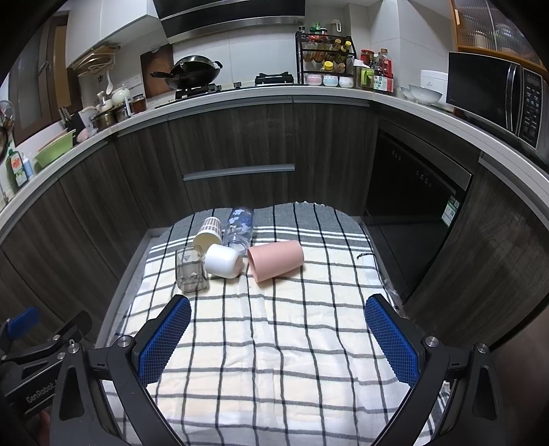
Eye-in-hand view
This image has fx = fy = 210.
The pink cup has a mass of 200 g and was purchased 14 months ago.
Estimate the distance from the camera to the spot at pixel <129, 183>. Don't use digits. forty inches
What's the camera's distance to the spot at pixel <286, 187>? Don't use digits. forty-four inches
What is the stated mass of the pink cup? The stated mass of the pink cup is 200 g.
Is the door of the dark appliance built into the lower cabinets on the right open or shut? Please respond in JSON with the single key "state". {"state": "shut"}
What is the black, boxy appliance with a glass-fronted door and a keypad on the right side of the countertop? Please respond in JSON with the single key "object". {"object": "microwave oven"}
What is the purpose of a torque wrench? A torque wrench is used to tighten a fastener to a specified torque.
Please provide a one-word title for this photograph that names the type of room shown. Kitchen
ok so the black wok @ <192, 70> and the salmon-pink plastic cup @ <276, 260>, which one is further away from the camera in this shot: the black wok
